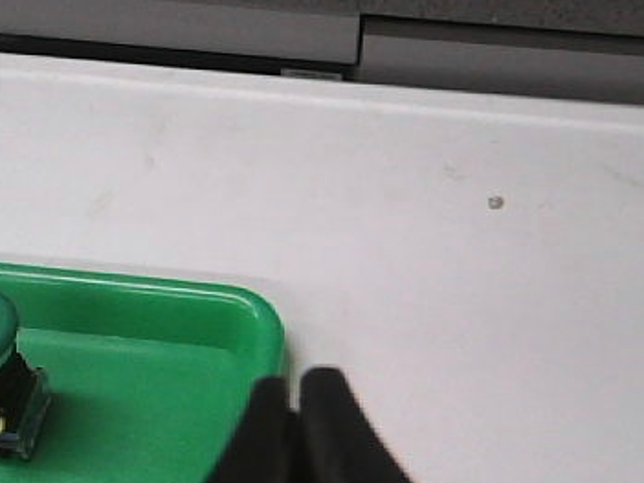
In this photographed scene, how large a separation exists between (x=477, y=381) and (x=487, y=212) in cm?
11.0

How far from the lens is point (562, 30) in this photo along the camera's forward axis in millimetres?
532

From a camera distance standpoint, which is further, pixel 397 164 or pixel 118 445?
pixel 397 164

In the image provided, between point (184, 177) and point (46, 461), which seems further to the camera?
point (184, 177)

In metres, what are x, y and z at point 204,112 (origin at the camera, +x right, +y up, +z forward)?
(-0.072, 0.079, 0.550)

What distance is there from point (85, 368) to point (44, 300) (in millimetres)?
38

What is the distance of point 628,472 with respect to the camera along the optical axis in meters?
0.405

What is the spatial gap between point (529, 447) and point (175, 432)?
15.7cm

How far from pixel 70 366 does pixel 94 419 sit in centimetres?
3.2

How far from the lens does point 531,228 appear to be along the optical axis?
1.629 feet

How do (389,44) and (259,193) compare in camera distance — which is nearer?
(259,193)

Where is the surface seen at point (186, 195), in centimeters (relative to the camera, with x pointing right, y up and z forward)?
(-7.6, 2.6, 50.3)

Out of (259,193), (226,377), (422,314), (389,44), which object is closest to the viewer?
(226,377)

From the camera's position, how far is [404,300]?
0.461 metres

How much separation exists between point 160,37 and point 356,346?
0.253 m

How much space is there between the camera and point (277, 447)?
9.3 cm

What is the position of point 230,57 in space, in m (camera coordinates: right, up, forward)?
(-0.060, 0.119, 0.581)

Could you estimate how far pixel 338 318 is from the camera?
45.2 cm

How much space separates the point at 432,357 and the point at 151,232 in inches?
6.42

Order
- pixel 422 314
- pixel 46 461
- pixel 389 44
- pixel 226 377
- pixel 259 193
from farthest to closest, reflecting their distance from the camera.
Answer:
1. pixel 389 44
2. pixel 259 193
3. pixel 422 314
4. pixel 226 377
5. pixel 46 461

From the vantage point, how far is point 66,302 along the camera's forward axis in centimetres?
43.1

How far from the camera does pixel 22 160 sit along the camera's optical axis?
518 millimetres

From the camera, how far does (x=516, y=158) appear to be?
53.2cm
